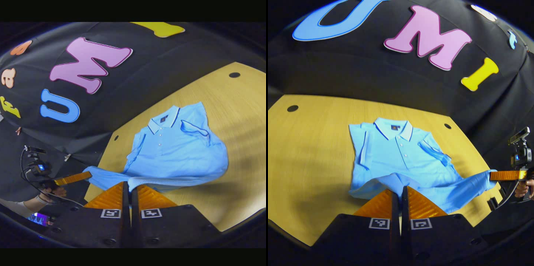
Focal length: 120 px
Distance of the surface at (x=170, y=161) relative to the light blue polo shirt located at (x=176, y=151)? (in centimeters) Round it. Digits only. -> 4
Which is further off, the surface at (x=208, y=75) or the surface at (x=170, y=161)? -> surface at (x=208, y=75)
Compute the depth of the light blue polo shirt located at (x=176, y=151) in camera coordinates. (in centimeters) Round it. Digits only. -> 33
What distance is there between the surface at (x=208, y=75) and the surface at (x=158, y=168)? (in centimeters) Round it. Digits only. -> 54
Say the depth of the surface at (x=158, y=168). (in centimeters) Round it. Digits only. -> 35
